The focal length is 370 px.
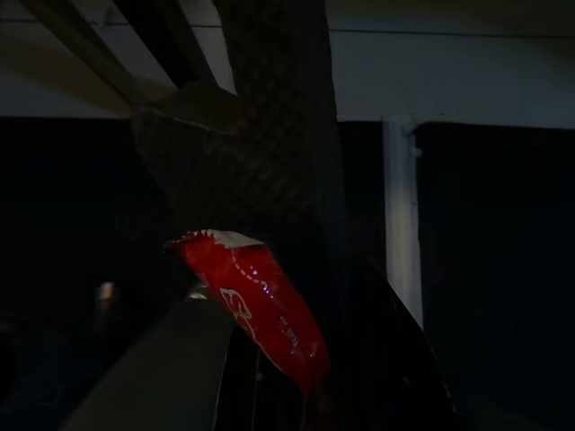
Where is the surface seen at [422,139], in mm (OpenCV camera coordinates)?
(237, -122, 627)

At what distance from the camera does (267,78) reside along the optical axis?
0.068 m

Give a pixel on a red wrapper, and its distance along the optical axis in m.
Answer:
(256, 306), 0.059 m

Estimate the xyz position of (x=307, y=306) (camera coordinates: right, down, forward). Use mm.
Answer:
(3, 18, 64)

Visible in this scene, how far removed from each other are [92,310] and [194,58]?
44.5 cm

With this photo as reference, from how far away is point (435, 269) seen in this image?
0.594m

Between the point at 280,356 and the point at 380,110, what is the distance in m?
0.635

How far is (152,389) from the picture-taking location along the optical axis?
91 millimetres

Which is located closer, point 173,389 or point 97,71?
point 173,389

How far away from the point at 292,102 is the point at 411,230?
0.579 metres

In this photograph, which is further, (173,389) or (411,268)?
(411,268)

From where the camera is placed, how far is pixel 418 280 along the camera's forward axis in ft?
1.941

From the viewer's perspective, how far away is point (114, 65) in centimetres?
48.0

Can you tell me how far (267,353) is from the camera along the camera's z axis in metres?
0.062

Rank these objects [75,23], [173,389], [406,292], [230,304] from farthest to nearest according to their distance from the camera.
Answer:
[406,292]
[75,23]
[173,389]
[230,304]

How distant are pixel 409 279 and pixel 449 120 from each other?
29.2 centimetres

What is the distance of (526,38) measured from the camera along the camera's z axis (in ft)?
2.478

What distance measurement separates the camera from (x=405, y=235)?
0.604m
